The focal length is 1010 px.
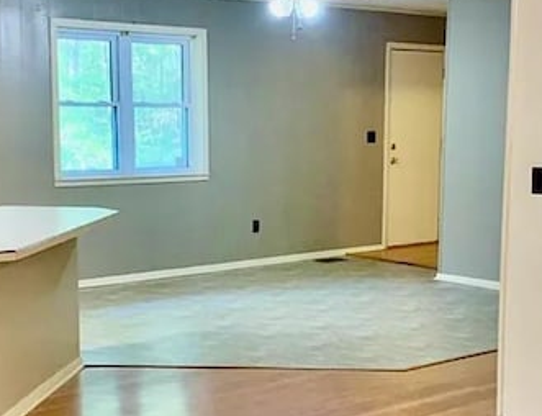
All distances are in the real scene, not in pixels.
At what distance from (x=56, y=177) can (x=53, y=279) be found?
2708 mm

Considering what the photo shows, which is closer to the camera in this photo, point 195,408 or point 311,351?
point 195,408

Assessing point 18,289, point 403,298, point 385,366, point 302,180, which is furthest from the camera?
point 302,180

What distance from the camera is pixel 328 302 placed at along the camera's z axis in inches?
276

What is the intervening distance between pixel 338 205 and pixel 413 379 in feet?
14.2

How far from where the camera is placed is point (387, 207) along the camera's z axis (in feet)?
31.6

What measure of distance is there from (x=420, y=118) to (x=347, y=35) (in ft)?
3.96

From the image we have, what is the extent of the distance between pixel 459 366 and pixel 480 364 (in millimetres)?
121

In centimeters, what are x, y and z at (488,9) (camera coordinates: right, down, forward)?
(159, -145, 747)

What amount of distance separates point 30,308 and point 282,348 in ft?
5.42

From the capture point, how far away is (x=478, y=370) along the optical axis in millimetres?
5124

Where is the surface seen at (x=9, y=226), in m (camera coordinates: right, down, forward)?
(-1.16, 0.09, 4.52)

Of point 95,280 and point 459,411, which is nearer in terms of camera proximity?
point 459,411

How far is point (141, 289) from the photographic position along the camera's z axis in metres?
7.57

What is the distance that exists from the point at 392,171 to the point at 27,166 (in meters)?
3.72

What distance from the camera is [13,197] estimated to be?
23.6ft

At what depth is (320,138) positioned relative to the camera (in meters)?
9.02

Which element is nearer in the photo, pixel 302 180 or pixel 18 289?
pixel 18 289

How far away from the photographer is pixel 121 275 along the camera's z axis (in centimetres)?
782

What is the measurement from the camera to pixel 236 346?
5.69 metres

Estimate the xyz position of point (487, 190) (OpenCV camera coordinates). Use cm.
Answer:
(162, -13, 759)

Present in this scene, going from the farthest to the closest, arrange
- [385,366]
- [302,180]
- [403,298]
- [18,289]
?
[302,180]
[403,298]
[385,366]
[18,289]

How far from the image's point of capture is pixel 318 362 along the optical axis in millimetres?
5312
